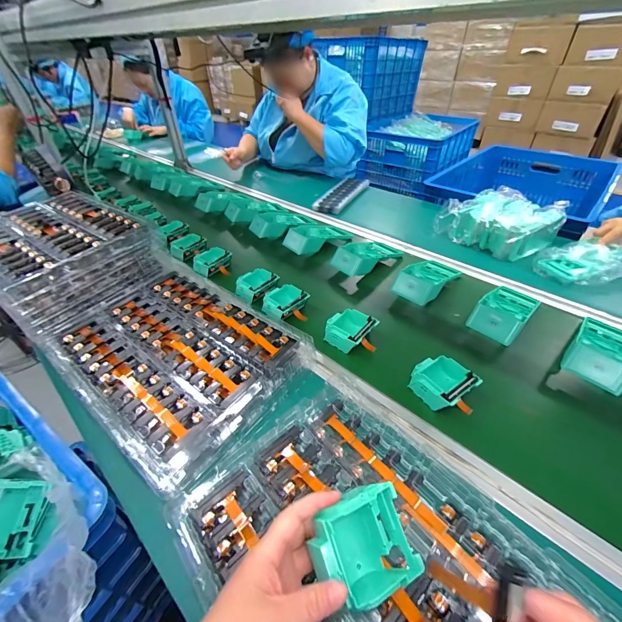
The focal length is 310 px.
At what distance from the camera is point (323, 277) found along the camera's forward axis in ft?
2.444

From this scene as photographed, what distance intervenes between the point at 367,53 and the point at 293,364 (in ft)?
6.575

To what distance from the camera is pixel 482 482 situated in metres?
0.383

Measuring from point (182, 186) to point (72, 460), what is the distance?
3.210 feet

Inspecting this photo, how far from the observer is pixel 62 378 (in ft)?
1.558

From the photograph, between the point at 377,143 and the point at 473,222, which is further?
the point at 377,143

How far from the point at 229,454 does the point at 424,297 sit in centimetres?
45.3

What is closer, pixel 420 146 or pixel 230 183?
pixel 230 183

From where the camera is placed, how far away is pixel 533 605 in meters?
0.194

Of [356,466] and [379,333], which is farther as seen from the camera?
[379,333]

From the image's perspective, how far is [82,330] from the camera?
0.525 m

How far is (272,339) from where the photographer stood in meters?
0.497

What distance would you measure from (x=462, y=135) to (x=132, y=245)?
197.0 cm

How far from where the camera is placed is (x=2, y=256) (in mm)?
560

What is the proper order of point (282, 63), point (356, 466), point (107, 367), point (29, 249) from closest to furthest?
point (356, 466) < point (107, 367) < point (29, 249) < point (282, 63)

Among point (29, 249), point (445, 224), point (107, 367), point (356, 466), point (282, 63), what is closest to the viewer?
point (356, 466)

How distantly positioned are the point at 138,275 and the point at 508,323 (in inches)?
27.57

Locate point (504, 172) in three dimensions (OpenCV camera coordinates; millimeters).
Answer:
(924, -661, 1494)

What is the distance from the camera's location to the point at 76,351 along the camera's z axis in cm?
49.5

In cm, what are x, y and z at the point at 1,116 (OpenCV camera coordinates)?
(-102.1, -64.0, 103.3)

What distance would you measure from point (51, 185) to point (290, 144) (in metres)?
0.836

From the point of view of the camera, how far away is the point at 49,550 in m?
0.294

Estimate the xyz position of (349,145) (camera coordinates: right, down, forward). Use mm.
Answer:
(141, -615, 1163)
